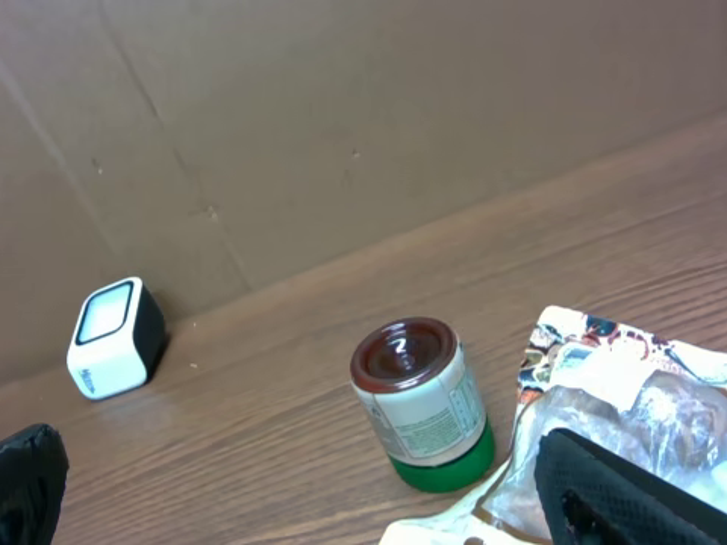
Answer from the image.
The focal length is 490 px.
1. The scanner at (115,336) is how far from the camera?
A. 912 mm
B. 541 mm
B.
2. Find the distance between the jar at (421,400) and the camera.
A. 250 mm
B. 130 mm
A.
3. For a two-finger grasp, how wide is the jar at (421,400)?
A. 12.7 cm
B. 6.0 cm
B.
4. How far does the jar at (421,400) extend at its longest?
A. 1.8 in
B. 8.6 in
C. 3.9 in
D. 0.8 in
C.
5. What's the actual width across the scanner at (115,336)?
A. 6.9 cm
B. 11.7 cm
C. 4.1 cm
B.
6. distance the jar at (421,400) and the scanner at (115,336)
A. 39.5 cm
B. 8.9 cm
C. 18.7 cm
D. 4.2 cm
A.
